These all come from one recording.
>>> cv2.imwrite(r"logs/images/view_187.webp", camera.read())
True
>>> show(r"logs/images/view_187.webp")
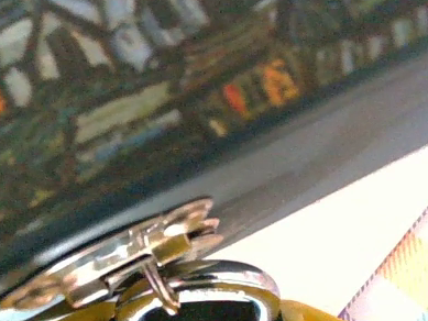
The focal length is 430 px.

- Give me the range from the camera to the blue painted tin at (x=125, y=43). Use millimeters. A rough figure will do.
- 53 mm
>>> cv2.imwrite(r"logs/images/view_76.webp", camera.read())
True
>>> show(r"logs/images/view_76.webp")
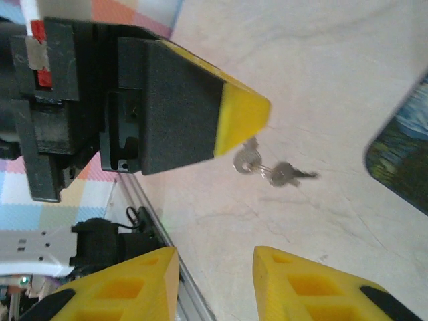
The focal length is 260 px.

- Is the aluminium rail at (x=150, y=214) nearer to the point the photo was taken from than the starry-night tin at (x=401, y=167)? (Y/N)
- N
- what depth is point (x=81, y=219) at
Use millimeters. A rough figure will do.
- 741 mm
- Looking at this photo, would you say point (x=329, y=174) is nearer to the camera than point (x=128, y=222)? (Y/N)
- Y
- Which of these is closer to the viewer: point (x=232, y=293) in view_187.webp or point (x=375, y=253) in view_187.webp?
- point (x=232, y=293) in view_187.webp
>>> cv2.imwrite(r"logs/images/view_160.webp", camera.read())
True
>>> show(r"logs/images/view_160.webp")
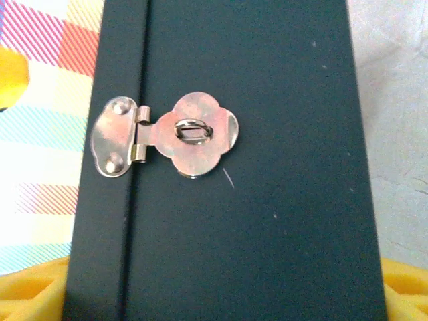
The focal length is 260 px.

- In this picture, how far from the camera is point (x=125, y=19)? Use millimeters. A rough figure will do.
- 78 mm
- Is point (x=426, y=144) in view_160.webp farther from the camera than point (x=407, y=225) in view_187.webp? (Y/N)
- N
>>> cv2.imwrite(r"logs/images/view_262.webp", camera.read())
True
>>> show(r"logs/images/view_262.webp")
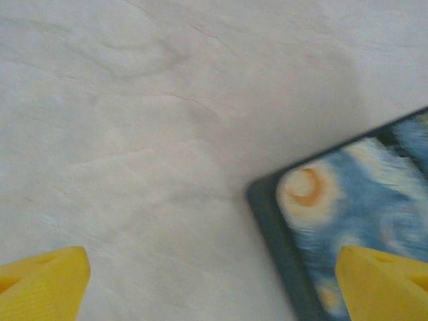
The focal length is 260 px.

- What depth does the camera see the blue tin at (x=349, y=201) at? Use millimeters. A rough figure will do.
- 135 mm
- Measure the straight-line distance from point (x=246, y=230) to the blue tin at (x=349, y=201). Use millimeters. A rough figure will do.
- 87 mm
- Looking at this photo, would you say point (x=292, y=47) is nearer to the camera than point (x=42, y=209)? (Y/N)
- N
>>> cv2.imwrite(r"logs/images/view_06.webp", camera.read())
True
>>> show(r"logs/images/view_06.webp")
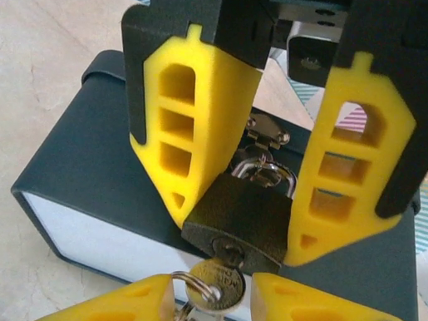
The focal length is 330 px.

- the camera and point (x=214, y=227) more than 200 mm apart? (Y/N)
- N
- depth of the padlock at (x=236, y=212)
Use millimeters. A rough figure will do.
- 100 mm
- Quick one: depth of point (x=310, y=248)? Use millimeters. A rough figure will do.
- 93 mm
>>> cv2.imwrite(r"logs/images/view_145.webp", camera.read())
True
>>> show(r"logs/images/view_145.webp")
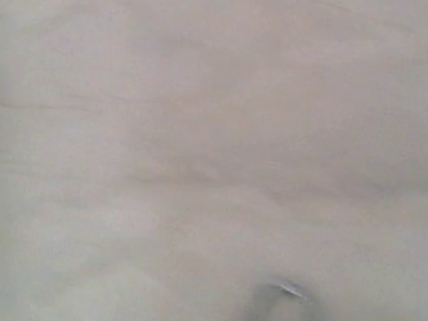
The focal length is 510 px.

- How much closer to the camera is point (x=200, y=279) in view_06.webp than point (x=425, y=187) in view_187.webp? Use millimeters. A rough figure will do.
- 505 mm
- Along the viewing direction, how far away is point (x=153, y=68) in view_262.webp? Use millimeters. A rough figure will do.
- 214 mm
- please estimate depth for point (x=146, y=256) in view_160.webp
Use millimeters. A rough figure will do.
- 65 mm
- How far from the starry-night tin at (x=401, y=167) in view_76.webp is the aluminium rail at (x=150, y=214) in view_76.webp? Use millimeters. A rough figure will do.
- 463 mm
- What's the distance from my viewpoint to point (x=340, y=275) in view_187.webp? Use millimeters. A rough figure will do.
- 587 mm
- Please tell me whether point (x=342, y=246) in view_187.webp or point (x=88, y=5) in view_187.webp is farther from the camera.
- point (x=342, y=246) in view_187.webp
